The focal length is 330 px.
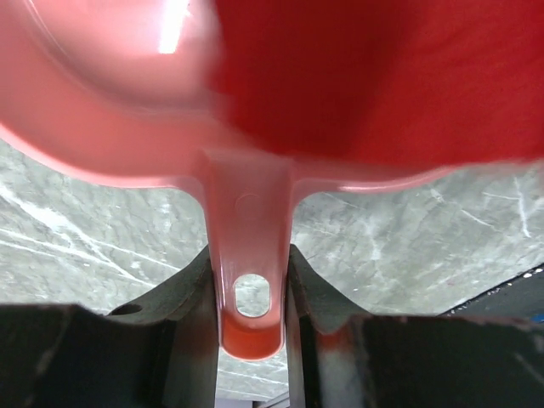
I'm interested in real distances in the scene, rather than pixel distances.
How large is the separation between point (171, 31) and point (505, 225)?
0.17 metres

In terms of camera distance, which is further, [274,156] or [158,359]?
[274,156]

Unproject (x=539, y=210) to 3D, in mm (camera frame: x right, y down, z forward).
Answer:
(125, 2, 153)

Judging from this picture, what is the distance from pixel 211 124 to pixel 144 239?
0.10m

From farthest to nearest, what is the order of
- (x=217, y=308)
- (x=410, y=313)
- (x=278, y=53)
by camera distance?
1. (x=410, y=313)
2. (x=217, y=308)
3. (x=278, y=53)

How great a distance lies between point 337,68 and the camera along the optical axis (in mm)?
94

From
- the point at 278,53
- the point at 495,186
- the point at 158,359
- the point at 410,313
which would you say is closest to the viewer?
the point at 158,359

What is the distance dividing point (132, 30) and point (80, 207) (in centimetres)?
9.3

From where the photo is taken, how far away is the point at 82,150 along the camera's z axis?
0.298 ft

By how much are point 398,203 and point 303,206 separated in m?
0.04

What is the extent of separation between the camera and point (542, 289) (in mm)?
210

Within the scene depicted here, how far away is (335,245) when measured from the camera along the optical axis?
17.6 centimetres

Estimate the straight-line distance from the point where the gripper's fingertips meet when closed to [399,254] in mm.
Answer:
84

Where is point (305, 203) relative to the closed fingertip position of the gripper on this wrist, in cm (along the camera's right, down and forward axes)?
(2.1, -1.9, 0.1)

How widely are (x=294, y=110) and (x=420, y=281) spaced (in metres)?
0.16

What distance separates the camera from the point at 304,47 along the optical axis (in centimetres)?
9.1

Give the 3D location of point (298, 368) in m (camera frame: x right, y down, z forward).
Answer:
(0.006, 0.034, 0.070)

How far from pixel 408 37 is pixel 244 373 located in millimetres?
381

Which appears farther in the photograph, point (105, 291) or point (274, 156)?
point (105, 291)

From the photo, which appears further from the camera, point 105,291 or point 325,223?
point 105,291

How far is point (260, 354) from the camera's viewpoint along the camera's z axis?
126mm

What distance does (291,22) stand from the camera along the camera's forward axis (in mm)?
87

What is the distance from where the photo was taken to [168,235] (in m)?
0.17

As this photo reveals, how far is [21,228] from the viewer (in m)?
0.17

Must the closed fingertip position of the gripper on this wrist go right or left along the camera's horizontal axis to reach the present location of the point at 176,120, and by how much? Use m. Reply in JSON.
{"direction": "left", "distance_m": 0.023}

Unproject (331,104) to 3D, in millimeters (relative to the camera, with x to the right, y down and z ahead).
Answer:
(18, -30, 98)

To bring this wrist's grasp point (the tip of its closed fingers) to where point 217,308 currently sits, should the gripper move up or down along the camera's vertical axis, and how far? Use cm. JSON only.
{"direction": "down", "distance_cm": 1.8}
